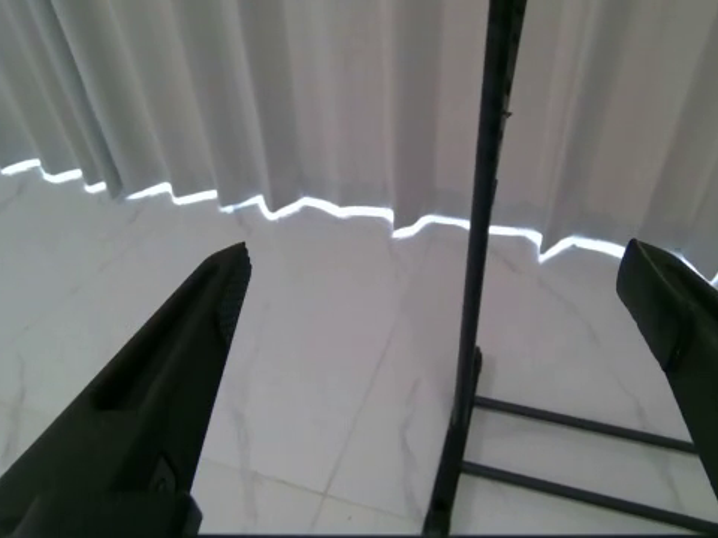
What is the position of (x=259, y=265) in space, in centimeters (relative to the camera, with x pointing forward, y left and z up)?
(126.6, 24.8, 1.0)

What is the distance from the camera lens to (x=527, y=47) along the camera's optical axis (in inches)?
42.00

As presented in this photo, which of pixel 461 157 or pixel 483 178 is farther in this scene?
pixel 461 157

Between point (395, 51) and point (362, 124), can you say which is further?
point (362, 124)

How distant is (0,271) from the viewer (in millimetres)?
1341

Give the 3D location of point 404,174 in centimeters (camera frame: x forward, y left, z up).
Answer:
(131.9, -12.8, 25.8)

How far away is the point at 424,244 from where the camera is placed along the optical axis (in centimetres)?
135.0

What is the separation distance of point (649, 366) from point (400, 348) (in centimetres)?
53.1

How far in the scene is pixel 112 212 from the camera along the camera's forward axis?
1.519 m

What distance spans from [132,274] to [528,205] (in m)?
1.052

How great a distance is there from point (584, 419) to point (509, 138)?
2.257ft

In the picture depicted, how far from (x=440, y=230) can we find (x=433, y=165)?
0.621ft

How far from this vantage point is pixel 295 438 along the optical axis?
908 millimetres

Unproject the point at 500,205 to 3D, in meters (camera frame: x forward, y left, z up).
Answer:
(1.301, -0.387, 0.173)

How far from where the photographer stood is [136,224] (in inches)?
57.90

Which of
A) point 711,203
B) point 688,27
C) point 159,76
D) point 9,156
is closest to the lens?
point 688,27

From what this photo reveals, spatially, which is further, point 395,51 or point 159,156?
point 159,156

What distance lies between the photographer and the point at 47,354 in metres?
1.104

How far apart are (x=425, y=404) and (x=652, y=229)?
785mm

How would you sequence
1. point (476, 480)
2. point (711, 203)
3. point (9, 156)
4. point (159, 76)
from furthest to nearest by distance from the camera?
point (9, 156)
point (159, 76)
point (711, 203)
point (476, 480)

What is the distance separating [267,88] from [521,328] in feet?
2.933

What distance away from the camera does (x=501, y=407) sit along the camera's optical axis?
91.4cm

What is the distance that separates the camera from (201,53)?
127.7cm
